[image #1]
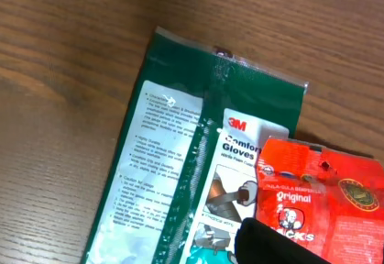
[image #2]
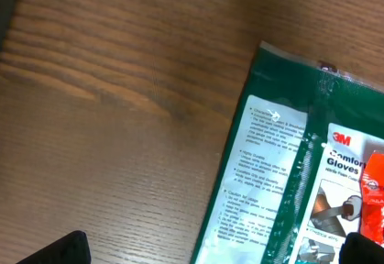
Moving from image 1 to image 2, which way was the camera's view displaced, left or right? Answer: Left.
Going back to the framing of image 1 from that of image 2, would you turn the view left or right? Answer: Right.
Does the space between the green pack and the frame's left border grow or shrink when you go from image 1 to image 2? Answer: Grow.
